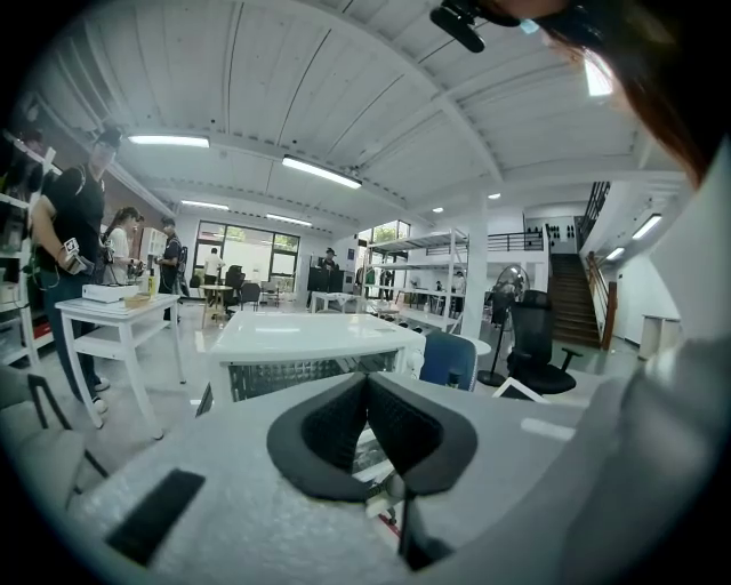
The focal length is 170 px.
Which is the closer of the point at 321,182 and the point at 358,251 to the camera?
the point at 321,182

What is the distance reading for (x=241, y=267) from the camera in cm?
330.2

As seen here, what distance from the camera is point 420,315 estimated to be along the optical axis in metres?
2.650

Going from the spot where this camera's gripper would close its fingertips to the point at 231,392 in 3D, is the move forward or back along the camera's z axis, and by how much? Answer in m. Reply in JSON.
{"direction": "forward", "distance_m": 0.087}

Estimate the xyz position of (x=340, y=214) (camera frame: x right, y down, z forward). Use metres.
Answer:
(-0.708, -2.052, 4.615)

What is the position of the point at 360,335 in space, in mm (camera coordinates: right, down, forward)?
(-12, 102, 352)

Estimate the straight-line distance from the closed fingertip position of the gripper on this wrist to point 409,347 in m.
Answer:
0.281

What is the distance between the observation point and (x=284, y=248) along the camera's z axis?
4.638 metres

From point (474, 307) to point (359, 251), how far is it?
3.849m

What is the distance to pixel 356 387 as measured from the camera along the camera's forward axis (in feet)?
0.307

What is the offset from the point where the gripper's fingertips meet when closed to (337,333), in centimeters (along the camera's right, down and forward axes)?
(-6.7, 4.2, 23.5)

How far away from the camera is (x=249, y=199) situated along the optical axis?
3.343 metres

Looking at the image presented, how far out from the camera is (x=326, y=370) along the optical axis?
0.530m

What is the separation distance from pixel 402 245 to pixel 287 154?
242.1 cm

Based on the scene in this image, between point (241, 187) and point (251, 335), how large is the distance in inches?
177.20

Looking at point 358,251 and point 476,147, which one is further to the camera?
point 358,251

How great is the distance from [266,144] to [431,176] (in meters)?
2.616

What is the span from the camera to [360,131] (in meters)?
1.758

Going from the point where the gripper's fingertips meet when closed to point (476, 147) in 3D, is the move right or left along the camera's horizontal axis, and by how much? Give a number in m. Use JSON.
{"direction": "right", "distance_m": 1.263}

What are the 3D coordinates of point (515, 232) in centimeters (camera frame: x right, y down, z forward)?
(628.4, -228.6, 571.1)

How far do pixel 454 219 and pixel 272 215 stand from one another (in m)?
5.293

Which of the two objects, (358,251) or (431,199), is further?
(358,251)

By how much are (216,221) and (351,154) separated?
4.218 metres

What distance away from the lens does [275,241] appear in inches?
177.54

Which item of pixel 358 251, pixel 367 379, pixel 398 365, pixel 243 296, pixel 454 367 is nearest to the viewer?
pixel 367 379

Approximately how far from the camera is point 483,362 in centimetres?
220.5

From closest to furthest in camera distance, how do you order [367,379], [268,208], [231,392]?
[367,379]
[231,392]
[268,208]
